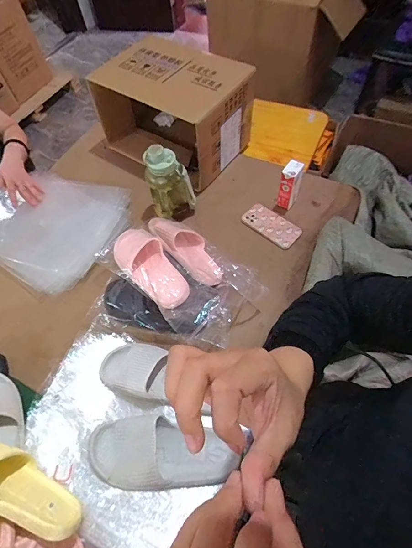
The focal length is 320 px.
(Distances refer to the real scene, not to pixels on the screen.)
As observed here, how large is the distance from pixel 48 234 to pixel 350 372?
2.683 ft

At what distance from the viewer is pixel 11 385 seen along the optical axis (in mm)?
669

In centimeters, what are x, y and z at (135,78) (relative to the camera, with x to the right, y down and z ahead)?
(-18.4, -51.5, 84.5)

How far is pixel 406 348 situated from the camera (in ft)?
1.073

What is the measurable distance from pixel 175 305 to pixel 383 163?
838 mm

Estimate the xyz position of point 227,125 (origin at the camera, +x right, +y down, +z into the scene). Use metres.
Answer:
(0.058, -0.398, 0.860)

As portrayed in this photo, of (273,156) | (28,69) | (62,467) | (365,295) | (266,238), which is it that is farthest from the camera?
(28,69)

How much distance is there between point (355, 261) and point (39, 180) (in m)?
0.921

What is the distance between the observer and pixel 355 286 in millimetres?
375

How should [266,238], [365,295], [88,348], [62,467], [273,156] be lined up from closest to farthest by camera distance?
1. [365,295]
2. [62,467]
3. [88,348]
4. [266,238]
5. [273,156]

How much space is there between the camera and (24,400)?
0.683m

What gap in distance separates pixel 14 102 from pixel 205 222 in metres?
1.678

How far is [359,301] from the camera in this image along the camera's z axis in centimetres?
35.7

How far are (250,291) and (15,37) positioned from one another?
1.989 m

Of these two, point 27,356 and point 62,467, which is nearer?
point 62,467

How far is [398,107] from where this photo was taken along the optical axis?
1615mm

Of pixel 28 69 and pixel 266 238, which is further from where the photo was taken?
pixel 28 69

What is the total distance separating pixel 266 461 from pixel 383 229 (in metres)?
0.863

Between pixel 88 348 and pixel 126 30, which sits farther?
pixel 126 30

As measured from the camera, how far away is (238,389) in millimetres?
185

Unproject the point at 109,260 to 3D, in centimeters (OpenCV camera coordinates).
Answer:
(-23.2, -3.2, 77.3)

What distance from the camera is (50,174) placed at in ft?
3.296

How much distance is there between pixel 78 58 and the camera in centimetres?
224.7
